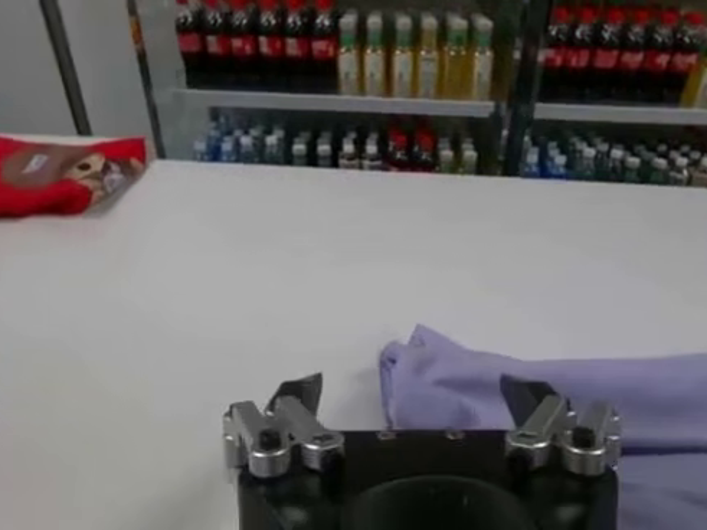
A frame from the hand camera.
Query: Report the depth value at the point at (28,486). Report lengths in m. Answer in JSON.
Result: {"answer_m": 0.247}
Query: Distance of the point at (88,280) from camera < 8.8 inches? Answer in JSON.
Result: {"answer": false}
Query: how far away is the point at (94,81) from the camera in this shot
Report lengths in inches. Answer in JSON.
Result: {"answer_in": 76.9}
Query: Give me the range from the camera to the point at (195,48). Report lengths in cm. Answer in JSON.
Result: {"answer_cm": 128.8}
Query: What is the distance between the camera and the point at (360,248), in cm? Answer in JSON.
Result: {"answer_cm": 44.8}
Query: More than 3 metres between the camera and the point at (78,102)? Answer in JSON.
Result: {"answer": false}
